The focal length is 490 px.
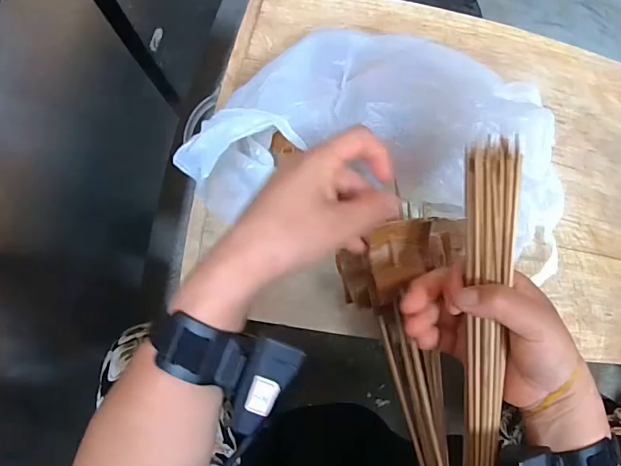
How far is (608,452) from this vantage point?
0.26 meters

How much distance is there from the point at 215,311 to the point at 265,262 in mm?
40

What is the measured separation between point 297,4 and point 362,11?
2.65 inches

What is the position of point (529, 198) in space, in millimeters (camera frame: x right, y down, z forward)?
(176, -29, 365)

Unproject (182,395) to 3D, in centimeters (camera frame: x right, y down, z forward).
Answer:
(-7.9, 9.2, 26.8)

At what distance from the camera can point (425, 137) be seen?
0.35 m

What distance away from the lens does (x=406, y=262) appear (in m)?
0.34

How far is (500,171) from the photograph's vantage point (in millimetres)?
279

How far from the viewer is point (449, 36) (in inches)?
17.83

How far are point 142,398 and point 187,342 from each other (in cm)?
4.3

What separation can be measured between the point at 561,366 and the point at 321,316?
0.21 m

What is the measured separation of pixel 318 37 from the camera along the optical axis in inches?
16.36

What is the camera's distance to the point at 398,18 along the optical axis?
18.09 inches

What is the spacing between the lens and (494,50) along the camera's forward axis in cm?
45.5

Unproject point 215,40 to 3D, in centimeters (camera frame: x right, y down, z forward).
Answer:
(-15.4, -28.5, 68.4)

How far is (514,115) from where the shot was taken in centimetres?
35.0
